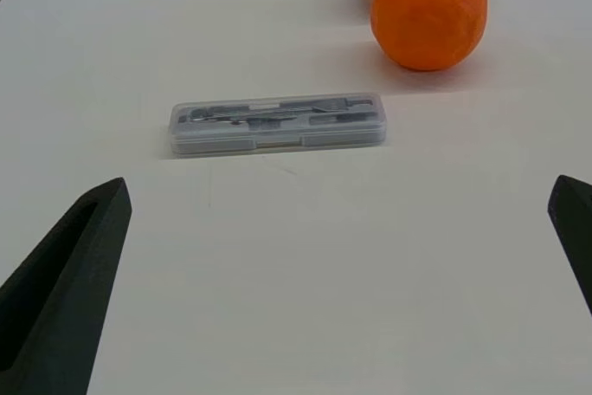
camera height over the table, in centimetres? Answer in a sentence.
It's 19.9 centimeters up.

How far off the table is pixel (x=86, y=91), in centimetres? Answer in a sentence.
Its height is 0.0 centimeters.

